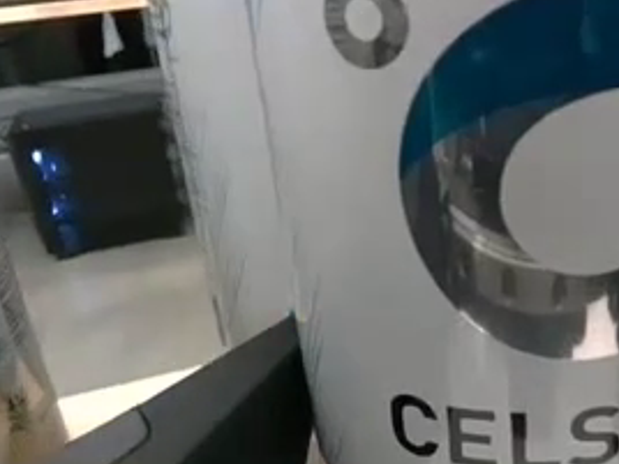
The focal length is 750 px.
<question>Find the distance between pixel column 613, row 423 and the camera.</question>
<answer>7 cm</answer>
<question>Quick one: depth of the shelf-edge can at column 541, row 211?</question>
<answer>6 cm</answer>
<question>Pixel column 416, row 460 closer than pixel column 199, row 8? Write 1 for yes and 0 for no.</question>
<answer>1</answer>
